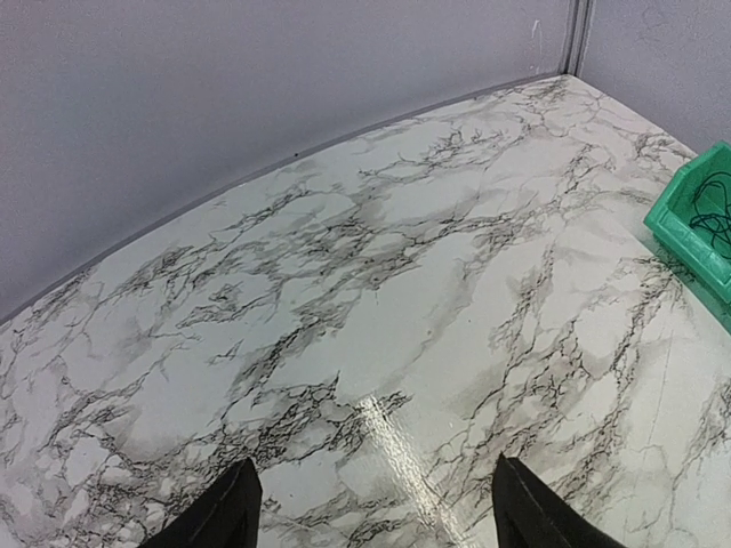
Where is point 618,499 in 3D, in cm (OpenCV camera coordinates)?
(17.1, 15.1, 20.2)

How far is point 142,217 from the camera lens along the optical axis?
42.3cm

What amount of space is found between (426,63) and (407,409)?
1.478 feet

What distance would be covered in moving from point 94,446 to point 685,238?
22.51 inches

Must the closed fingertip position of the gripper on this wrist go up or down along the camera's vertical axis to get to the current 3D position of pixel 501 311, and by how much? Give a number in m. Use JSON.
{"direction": "up", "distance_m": 0.029}

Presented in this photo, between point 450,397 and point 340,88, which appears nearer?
point 450,397

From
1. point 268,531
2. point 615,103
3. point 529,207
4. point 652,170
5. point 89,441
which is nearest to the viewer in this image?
point 268,531

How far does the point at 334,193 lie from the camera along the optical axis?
409 millimetres

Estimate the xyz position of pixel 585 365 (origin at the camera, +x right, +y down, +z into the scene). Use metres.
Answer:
(0.166, 0.065, 0.266)

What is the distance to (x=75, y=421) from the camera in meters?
0.27

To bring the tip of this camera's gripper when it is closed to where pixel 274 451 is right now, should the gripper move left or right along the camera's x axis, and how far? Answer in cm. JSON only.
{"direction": "left", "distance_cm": 7.1}

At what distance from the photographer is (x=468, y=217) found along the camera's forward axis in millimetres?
369

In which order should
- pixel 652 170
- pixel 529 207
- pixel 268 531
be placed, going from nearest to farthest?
pixel 268 531 < pixel 529 207 < pixel 652 170

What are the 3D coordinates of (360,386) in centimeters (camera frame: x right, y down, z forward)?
(-0.9, 7.7, 27.8)

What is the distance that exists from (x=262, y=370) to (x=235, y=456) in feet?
0.24

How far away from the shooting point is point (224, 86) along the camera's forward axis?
14.60 inches

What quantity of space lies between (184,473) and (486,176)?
40.7 centimetres

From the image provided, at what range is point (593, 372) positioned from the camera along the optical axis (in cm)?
26.1

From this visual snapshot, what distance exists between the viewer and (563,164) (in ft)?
1.34

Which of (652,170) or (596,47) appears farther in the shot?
(596,47)

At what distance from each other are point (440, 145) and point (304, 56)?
0.20 metres

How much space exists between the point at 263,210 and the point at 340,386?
22.3cm

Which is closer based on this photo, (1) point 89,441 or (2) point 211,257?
(1) point 89,441

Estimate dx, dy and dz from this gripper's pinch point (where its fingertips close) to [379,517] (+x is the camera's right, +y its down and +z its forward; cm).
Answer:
(0.4, 10.1, 12.8)

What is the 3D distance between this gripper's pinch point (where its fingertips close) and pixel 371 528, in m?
0.16

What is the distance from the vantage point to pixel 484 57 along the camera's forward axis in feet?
1.67

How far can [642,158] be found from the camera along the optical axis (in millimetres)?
410
